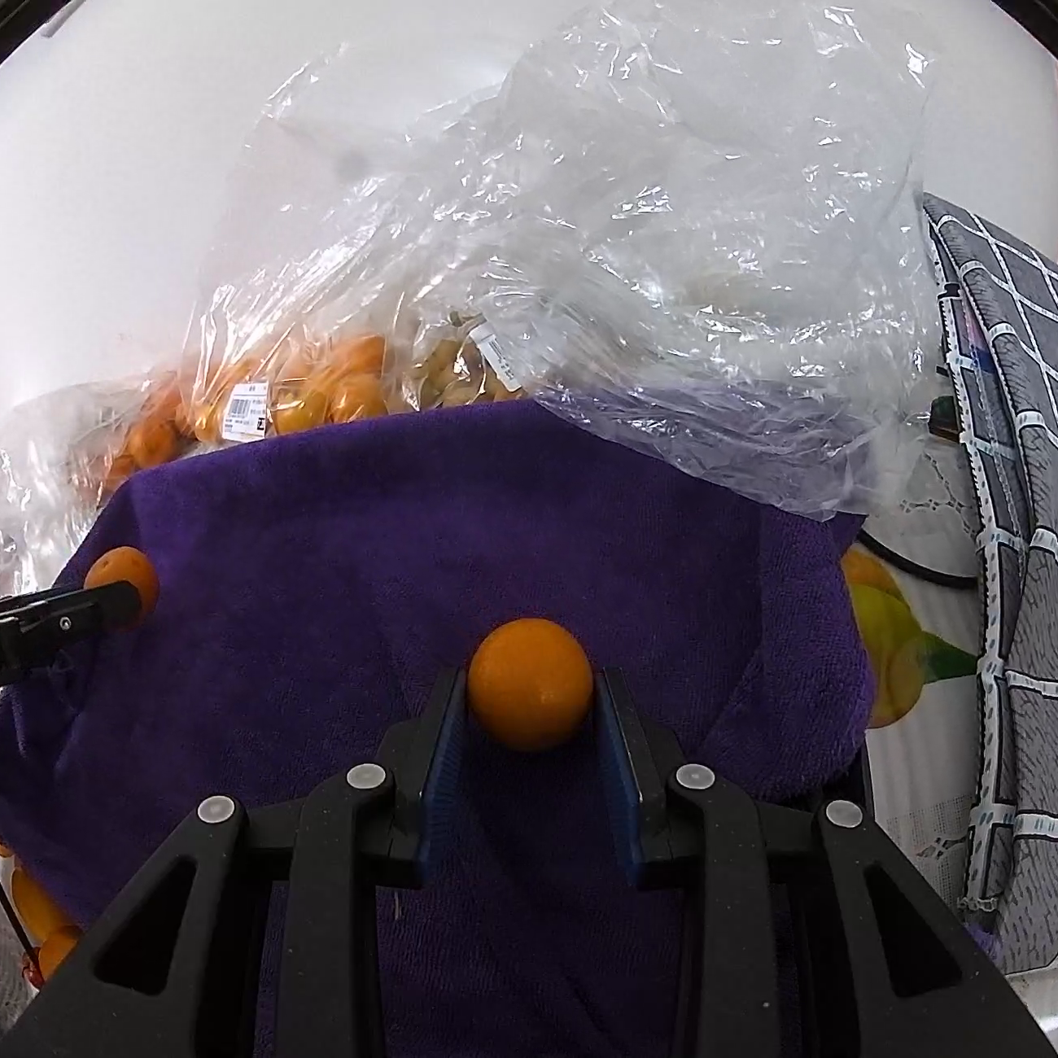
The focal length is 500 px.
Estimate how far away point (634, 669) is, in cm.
13.4
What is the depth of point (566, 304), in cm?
17.7
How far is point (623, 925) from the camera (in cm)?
8.9
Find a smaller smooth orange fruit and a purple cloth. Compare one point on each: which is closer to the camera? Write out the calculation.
Smaller smooth orange fruit: at (531, 674), depth ≈ 11.0 cm
Purple cloth: at (327, 567), depth ≈ 18.5 cm
Comparison: 11.0 < 18.5
Closer to the camera: smaller smooth orange fruit
